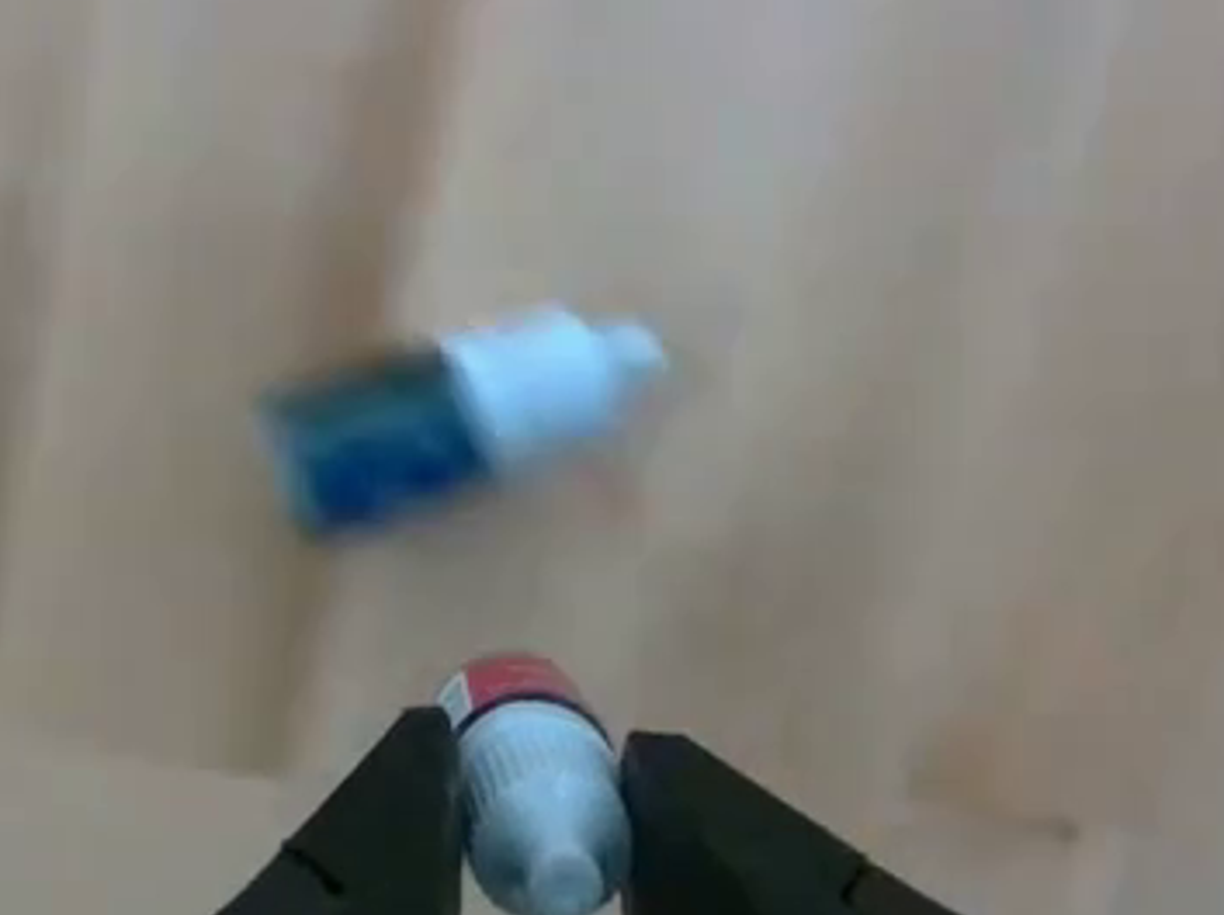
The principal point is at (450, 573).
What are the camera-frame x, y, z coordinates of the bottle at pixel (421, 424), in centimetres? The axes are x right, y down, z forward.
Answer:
(-0.3, -1.7, 12.7)
